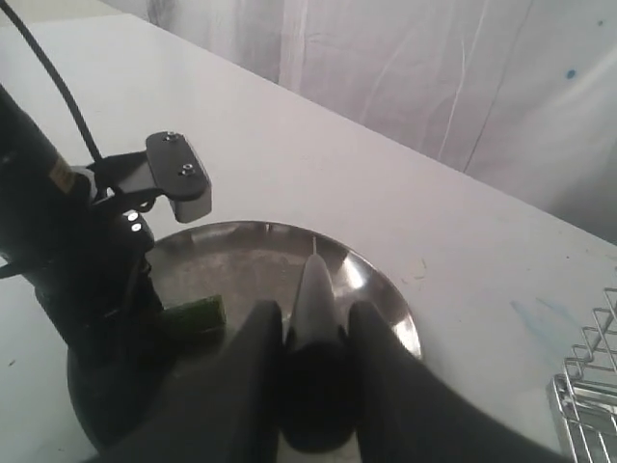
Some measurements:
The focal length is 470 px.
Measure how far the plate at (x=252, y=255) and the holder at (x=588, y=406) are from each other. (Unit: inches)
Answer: 12.1 in
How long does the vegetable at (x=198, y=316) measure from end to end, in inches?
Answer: 1.7 in
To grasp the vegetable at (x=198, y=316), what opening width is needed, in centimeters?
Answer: 2.9 cm
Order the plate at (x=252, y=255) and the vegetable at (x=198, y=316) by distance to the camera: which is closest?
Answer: the vegetable
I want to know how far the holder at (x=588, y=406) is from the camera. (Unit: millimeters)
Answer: 385 mm
